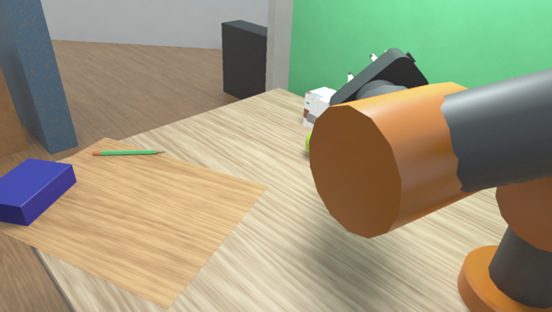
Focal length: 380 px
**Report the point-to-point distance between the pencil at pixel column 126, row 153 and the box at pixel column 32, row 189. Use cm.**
17.5 centimetres

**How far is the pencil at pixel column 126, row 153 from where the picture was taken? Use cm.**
69.1 centimetres

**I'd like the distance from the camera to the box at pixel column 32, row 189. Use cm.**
54.2 centimetres

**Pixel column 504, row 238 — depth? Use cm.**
42.4 centimetres

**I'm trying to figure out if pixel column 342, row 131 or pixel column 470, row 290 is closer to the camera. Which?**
Pixel column 342, row 131

